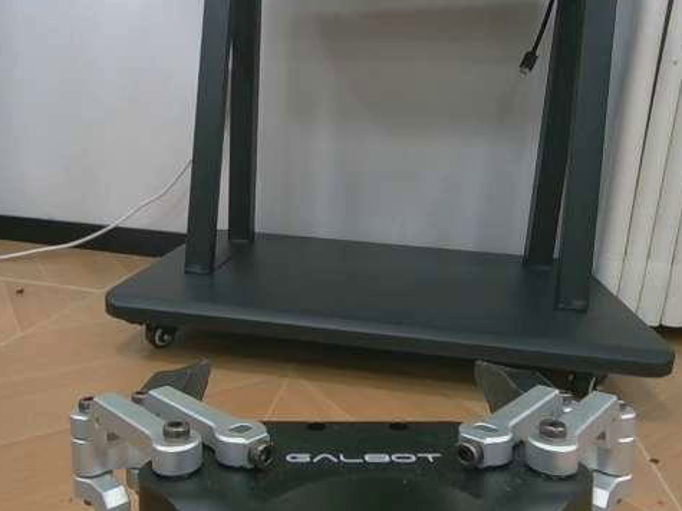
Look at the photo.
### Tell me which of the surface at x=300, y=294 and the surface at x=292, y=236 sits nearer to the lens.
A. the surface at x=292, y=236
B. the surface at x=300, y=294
B

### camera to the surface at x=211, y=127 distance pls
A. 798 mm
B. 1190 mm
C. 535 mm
A

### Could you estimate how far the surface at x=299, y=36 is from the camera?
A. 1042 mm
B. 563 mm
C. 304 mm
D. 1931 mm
A

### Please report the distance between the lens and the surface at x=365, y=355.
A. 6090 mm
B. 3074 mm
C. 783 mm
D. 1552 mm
C

